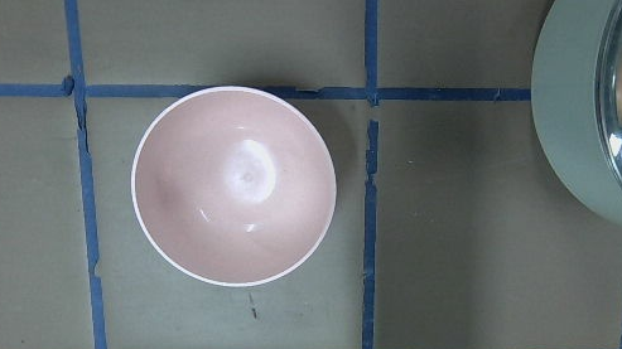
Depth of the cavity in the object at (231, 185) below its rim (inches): 2.3
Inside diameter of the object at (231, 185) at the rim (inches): 5.6
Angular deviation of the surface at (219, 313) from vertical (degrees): 90
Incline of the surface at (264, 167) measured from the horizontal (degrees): 3
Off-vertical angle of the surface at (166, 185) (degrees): 22
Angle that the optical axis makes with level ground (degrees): 82
